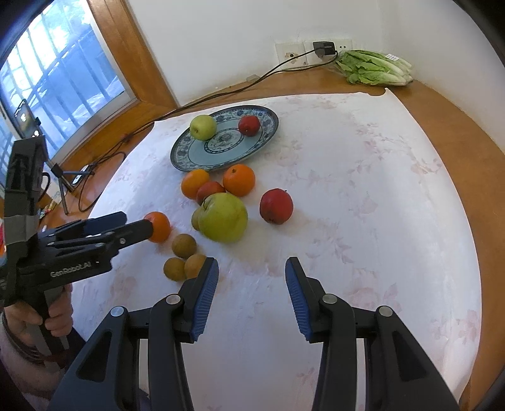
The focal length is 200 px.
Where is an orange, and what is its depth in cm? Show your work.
Location: (239, 179)
Opposite edges: (225, 172), (253, 187)
Apparent size = √((253 − 225)² + (187 − 172)²) = 32 px
Real size ≈ 3.4 cm
Distance = focal length × real size ÷ apparent size = 200 × 3.4 ÷ 32 = 21.2 cm
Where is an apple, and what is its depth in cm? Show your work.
Location: (223, 213)
Opposite edges: (215, 241), (231, 194)
Apparent size = √((231 − 215)² + (241 − 194)²) = 50 px
Real size ≈ 4.2 cm
Distance = focal length × real size ÷ apparent size = 200 × 4.2 ÷ 50 = 16.8 cm
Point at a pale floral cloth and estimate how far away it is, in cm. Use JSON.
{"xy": [377, 226], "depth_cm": 15.5}
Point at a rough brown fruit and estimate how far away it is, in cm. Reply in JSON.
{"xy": [183, 244], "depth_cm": 17.7}
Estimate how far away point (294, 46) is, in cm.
41.0
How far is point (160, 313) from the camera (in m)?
0.07
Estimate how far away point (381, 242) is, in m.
0.15
